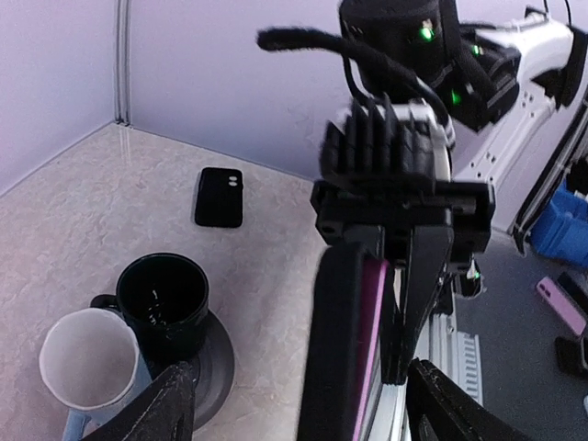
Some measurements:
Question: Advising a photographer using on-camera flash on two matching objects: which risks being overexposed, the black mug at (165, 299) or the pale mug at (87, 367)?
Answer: the pale mug

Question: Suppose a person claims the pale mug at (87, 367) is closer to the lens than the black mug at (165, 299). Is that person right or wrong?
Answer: right

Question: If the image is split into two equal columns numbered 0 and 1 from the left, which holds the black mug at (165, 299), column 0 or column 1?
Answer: column 0

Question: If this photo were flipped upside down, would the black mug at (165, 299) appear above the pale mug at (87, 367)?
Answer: no

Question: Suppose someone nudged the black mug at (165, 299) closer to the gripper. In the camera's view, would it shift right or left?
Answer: right

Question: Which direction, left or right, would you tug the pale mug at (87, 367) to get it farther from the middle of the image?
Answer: left

